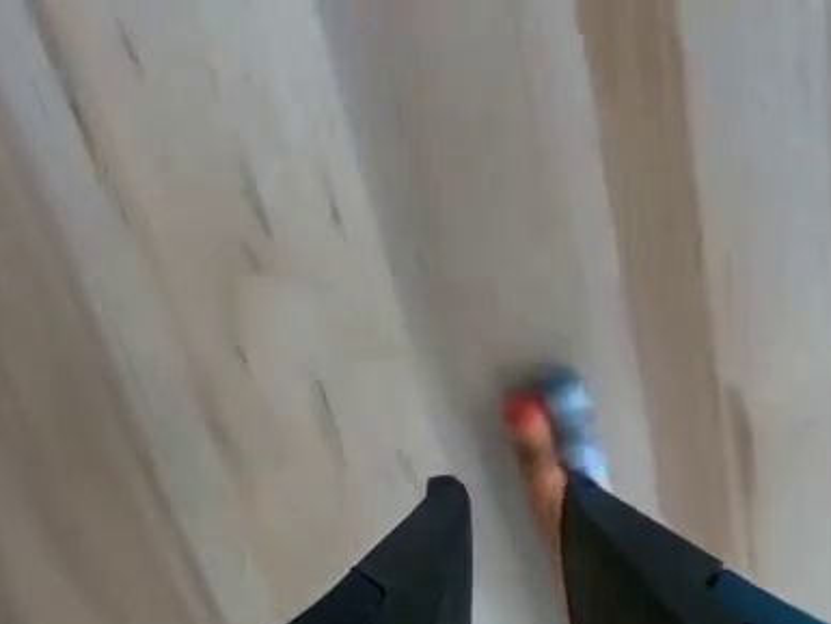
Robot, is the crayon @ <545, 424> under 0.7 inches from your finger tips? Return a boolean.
false
